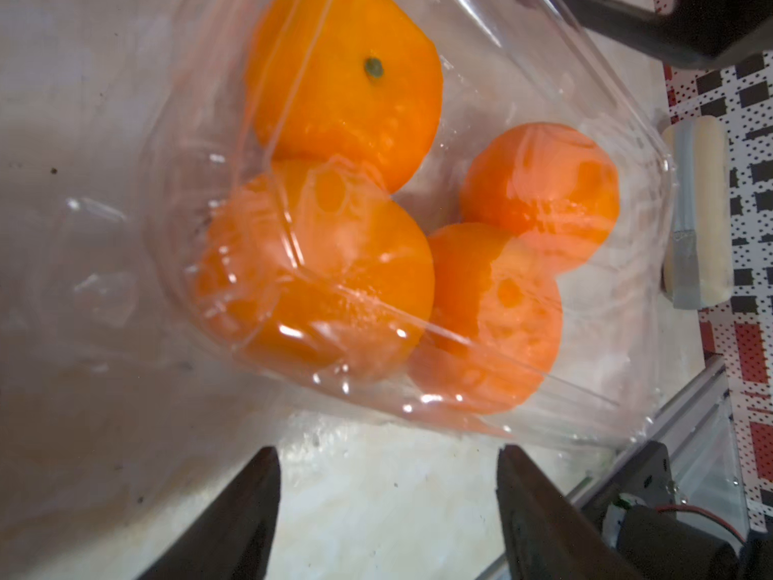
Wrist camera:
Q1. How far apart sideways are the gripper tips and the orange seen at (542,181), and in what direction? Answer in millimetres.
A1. right 68 mm

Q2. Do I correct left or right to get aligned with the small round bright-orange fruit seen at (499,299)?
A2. right

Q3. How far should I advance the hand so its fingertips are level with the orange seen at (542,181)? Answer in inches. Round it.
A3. 4 in

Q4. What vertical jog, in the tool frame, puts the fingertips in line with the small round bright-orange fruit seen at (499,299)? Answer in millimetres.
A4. up 21 mm

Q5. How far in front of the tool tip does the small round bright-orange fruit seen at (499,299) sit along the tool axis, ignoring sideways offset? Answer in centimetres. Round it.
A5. 5 cm

